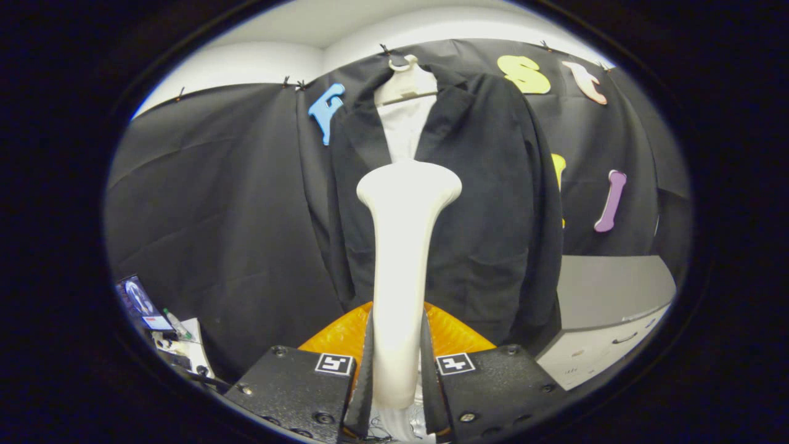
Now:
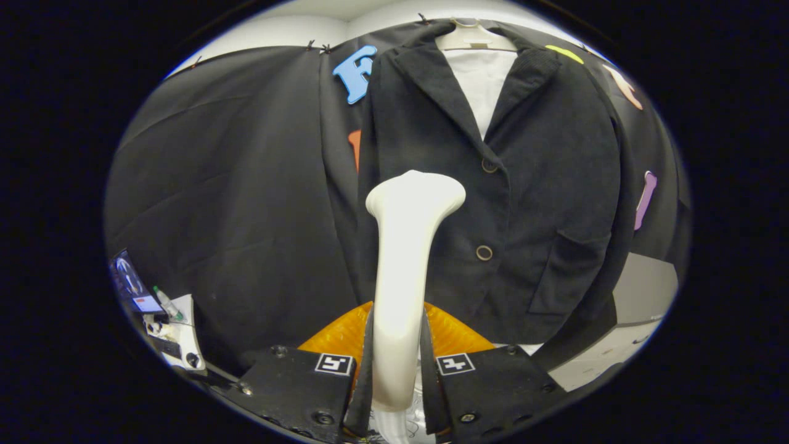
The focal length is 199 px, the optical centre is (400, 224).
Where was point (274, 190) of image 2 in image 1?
[266, 226]
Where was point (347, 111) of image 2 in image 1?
[323, 152]
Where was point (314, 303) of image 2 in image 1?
[309, 326]
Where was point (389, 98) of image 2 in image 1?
[341, 159]
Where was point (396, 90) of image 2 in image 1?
[343, 154]
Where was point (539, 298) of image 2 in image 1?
[471, 309]
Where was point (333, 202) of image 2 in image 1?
[318, 235]
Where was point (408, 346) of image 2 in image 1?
moved
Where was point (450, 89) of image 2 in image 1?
[380, 150]
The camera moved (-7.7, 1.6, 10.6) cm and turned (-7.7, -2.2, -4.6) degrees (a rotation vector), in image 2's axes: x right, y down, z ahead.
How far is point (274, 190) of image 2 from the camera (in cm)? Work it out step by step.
Match in image 1: (266, 226)
Lens distortion: too large to triangulate
Depth ≈ 69.0 cm
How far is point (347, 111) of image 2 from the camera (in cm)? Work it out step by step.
Match in image 1: (323, 152)
Lens distortion: too large to triangulate
Depth ≈ 72.4 cm
